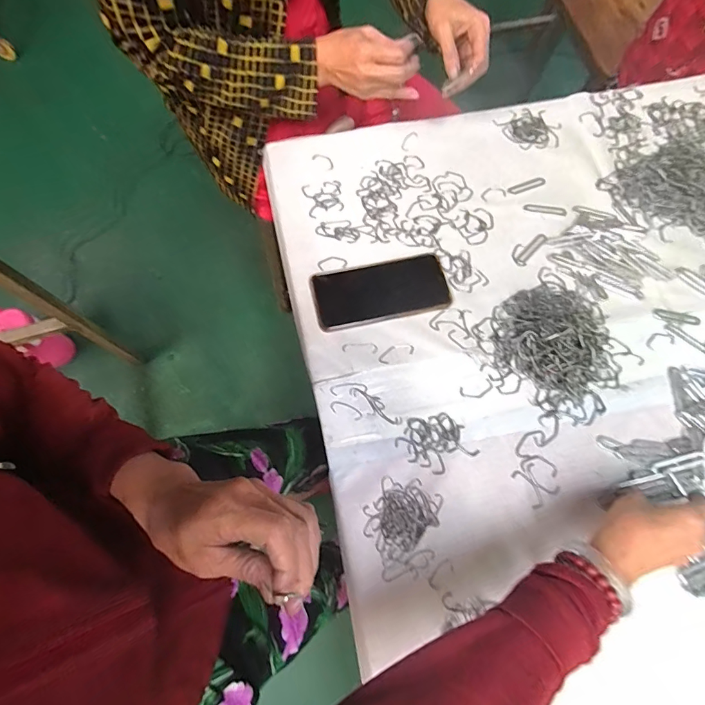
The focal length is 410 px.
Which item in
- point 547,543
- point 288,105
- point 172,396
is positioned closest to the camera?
point 547,543

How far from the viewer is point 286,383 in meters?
1.310

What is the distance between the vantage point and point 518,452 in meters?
0.467

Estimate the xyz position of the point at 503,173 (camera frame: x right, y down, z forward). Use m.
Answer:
(0.217, -0.257, 0.596)

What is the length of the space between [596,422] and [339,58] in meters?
0.542

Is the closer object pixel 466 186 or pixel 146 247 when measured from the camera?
pixel 466 186

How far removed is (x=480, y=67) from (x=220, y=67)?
33.5cm

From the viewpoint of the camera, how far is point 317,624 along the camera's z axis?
0.649 metres

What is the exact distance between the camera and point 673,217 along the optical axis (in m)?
0.576

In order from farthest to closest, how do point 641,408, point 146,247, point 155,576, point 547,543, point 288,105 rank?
point 146,247, point 288,105, point 641,408, point 547,543, point 155,576

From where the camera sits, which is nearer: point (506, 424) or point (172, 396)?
point (506, 424)

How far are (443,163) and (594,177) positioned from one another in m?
0.219

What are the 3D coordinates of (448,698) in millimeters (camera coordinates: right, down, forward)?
(62, 225, 269)

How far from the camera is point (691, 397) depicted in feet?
1.614

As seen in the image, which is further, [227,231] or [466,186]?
[227,231]

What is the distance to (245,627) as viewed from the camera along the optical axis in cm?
51.0

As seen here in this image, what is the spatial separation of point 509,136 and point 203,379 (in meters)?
1.089

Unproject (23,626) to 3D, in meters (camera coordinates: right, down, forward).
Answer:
(-0.168, 0.140, 0.212)

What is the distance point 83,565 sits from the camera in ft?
0.841

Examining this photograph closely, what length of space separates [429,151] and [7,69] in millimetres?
2357

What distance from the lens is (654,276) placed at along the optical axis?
541mm

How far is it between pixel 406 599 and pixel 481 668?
141 mm

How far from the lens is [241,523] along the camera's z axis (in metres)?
0.241
